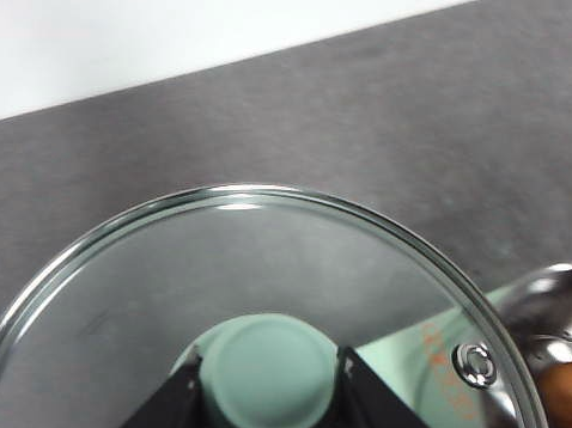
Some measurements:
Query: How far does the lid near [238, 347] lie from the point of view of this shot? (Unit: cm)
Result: 10.8 cm
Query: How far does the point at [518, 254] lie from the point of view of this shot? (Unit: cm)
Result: 46.8 cm
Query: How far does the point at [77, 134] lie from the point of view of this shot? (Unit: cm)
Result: 47.9 cm
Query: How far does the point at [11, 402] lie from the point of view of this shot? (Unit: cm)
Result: 14.4 cm
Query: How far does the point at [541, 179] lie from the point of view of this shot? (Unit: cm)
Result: 51.1 cm
